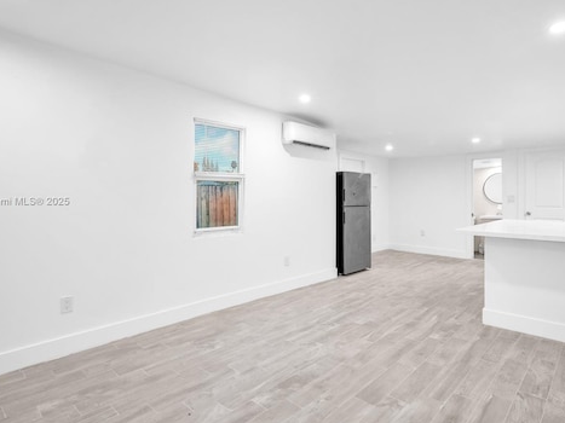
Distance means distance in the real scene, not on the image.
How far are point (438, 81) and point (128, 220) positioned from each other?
3034 mm

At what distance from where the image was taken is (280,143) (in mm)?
4144

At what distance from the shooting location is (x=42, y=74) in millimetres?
2477

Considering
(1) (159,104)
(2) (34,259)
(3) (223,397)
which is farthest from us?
(1) (159,104)

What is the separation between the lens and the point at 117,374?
7.68 feet

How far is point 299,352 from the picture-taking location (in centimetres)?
259

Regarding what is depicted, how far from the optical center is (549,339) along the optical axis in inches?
108

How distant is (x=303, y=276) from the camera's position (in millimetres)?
4485

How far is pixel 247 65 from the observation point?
2.72 m

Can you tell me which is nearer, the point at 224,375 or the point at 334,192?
the point at 224,375

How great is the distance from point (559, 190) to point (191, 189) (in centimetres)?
652

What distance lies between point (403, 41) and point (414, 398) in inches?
91.5

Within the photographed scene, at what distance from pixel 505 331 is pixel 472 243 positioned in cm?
427

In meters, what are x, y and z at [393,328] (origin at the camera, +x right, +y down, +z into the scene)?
(1.04, 1.08, 3.03)

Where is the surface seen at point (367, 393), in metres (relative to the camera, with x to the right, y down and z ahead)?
(0.52, 1.11, 2.02)

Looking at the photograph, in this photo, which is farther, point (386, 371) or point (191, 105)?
point (191, 105)

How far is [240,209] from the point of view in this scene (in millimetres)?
3800

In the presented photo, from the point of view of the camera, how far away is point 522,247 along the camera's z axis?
2.91 metres

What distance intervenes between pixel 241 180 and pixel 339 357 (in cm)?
214

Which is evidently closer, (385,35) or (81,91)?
(385,35)

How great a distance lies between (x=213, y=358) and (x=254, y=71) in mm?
2348

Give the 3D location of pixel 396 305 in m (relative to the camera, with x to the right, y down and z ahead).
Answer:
(1.30, 1.06, 3.70)

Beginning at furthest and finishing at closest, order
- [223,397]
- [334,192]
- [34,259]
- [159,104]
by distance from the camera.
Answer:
[334,192] → [159,104] → [34,259] → [223,397]
